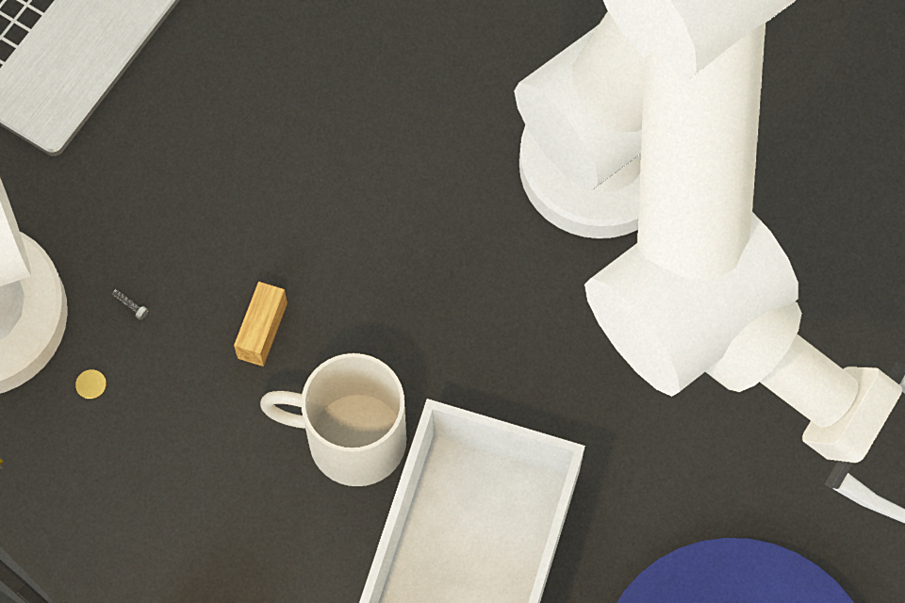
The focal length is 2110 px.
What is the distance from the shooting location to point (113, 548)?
169.5 centimetres

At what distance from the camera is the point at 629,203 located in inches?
69.39

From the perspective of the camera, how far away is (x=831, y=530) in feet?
5.581

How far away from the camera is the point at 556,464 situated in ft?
5.564

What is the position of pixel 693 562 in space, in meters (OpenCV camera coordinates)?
(0.191, 0.207, 1.675)

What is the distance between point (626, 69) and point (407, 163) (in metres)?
0.350

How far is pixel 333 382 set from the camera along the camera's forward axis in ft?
5.541

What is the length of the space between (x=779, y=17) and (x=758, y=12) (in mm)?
517

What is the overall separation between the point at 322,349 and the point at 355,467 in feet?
0.439

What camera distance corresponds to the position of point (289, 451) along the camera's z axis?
1.723 meters

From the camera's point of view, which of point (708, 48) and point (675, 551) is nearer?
point (708, 48)

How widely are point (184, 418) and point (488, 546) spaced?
272 mm

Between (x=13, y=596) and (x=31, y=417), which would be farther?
(x=31, y=417)

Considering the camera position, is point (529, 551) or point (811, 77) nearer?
point (529, 551)

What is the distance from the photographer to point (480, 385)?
1.743 m

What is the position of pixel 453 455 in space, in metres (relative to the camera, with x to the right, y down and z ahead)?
(0.001, 0.125, 1.719)

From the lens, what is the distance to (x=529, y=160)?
177.6 centimetres
